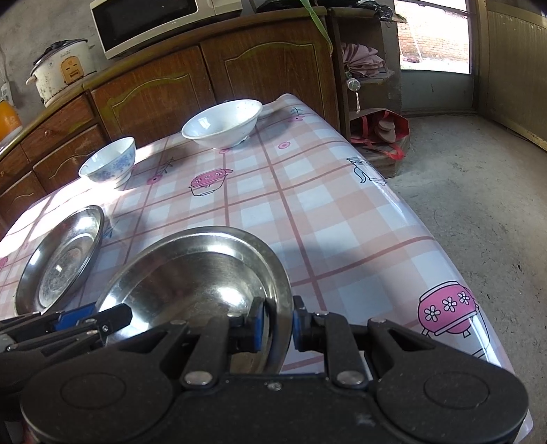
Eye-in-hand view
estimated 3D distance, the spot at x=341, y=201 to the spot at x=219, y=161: 233 mm
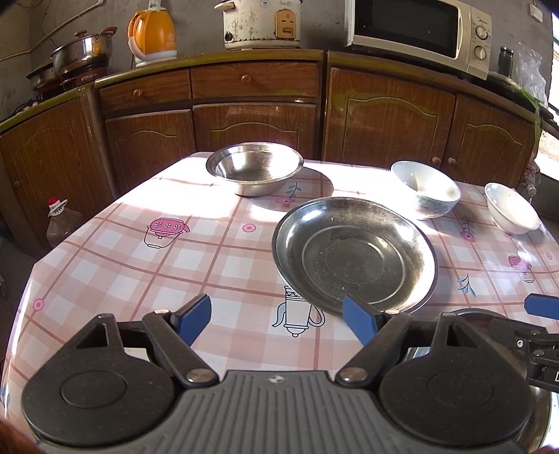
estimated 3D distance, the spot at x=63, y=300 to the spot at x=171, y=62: 696 mm
